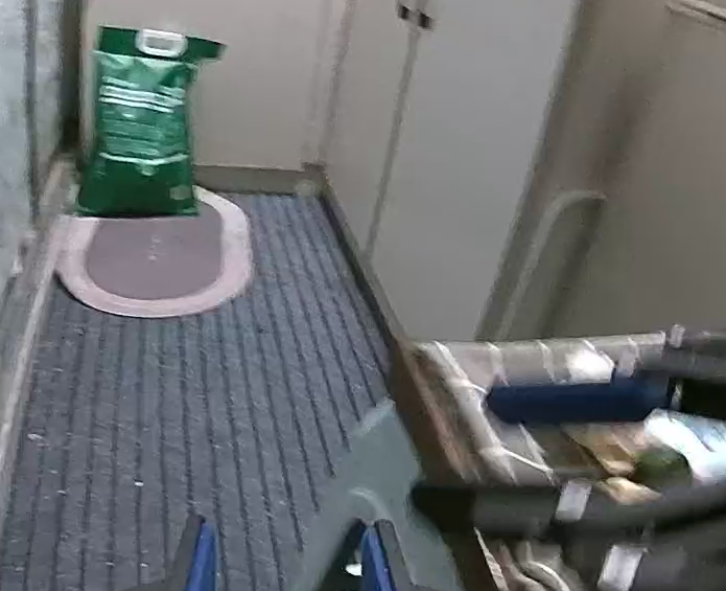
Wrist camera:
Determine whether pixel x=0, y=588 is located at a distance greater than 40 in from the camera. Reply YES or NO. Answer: NO
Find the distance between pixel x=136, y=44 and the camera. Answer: 49.0 in
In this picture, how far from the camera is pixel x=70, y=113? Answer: 54.8 in
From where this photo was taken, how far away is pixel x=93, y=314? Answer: 40.6 in
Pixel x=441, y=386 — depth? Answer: 11.6 in
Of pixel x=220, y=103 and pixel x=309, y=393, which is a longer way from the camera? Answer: pixel x=220, y=103
